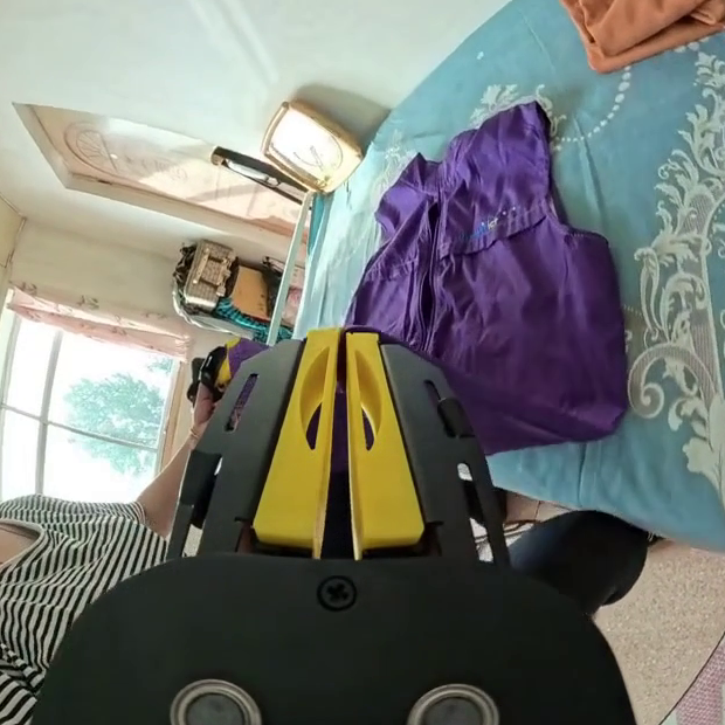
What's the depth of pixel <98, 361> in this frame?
317.8 cm
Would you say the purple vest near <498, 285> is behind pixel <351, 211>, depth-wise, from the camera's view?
no
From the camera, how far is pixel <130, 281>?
311.1 cm
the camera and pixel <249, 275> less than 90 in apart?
no
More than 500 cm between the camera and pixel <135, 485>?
no
